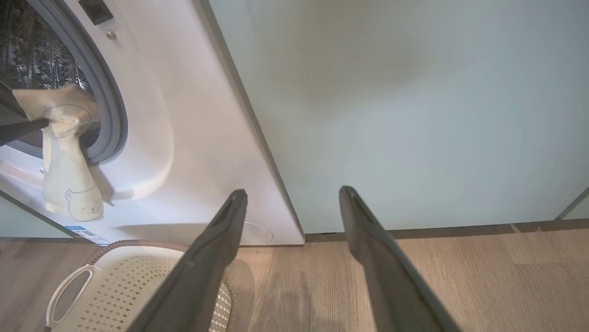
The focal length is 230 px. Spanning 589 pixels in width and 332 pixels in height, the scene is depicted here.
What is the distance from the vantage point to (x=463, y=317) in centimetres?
36.0

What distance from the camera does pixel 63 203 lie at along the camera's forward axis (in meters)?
0.37

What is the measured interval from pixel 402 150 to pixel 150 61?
0.28m

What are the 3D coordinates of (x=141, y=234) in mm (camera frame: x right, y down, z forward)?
(-352, 157, 511)

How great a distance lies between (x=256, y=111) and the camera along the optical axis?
23.5 centimetres

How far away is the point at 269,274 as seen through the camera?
1.560ft

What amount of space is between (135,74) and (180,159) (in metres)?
0.11

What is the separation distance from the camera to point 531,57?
6.89 inches

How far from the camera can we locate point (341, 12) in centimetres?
16.5

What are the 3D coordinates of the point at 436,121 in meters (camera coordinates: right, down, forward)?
(0.146, -0.047, 0.229)

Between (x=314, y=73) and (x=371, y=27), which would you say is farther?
(x=314, y=73)

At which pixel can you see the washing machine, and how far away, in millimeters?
(183, 115), 246 millimeters

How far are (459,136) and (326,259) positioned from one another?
34.1 centimetres

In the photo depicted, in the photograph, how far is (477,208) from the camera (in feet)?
1.11

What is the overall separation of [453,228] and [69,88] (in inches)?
26.67

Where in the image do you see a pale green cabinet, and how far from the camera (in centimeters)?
(390, 106), 22.0 centimeters

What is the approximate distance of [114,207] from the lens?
0.42 metres

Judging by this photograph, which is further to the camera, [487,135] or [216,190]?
[216,190]

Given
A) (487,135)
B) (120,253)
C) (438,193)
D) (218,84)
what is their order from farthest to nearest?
(120,253)
(438,193)
(487,135)
(218,84)
